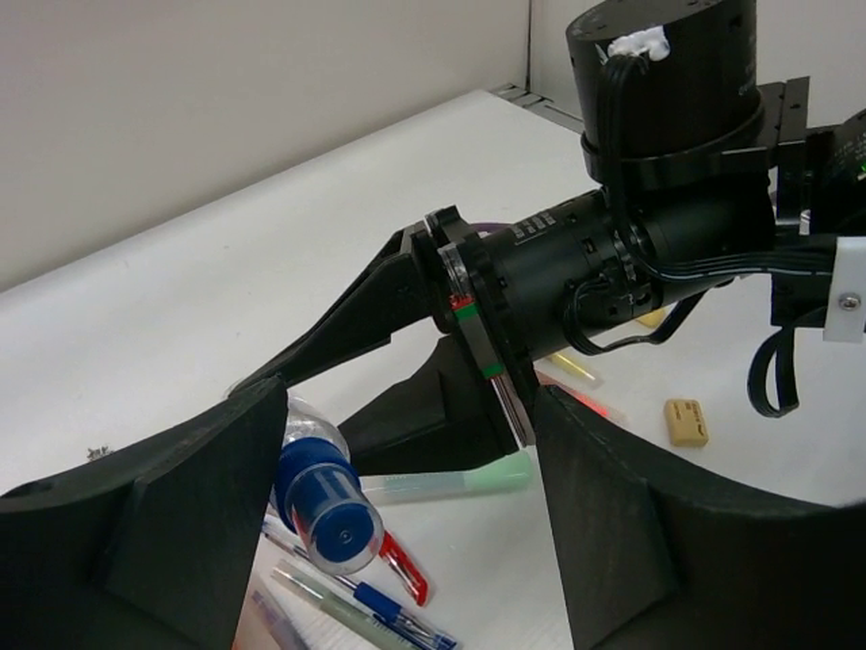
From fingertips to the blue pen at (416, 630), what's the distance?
approximately 8.3 inches
